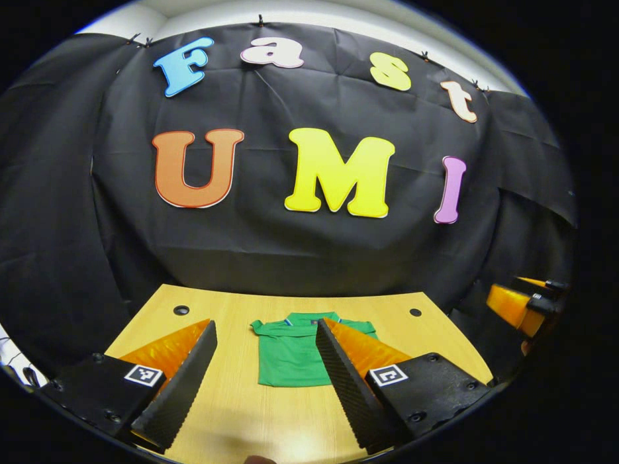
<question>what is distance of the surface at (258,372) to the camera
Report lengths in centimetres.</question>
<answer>~38 cm.</answer>
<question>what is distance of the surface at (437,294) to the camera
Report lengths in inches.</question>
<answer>~31 in.</answer>
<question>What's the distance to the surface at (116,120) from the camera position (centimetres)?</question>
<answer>~39 cm.</answer>
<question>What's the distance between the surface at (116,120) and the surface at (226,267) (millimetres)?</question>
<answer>~719 mm.</answer>
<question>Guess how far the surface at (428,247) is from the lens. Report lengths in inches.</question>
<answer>~28 in.</answer>
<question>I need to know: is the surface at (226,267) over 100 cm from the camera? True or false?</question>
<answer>False.</answer>
